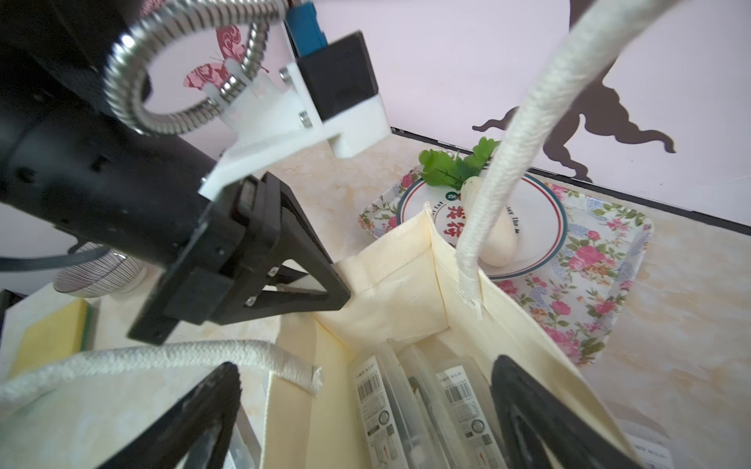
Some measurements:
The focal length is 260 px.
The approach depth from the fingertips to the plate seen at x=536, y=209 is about 244mm.
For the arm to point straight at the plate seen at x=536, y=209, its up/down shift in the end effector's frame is 42mm down.
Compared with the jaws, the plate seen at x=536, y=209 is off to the right.
